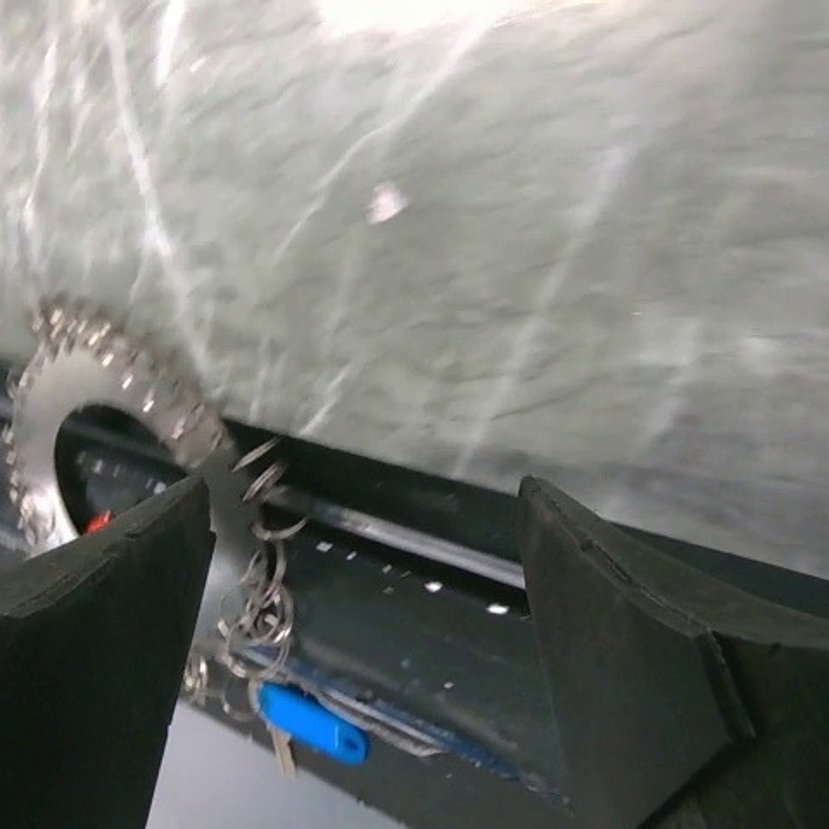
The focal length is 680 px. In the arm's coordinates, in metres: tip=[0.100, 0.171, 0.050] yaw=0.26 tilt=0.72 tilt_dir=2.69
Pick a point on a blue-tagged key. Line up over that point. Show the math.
Blue-tagged key: pixel (291, 712)
Going straight down, the gripper lands at: (455, 424)
Error right in the image ≈ -0.057 m
Error up in the image ≈ -0.132 m
Image right, in the arm's axes = (cos(yaw), sin(yaw)) = (cos(0.26), sin(0.26)) = (0.966, 0.257)
Image up, in the arm's axes = (-sin(yaw), cos(yaw)) = (-0.257, 0.966)
Move = error right × image right + error up × image up = -0.057 × (0.966, 0.257) + (-0.132) × (-0.257, 0.966) = (-0.021, -0.142) m
Goal = tip + move = (0.100, 0.171) + (-0.021, -0.142) = (0.079, 0.029) m
Distance to move = √((-0.021)² + (-0.142)²) = 0.144 m
Already lined up (within 0.02 m)? 0.144 ≥ 0.02, so no
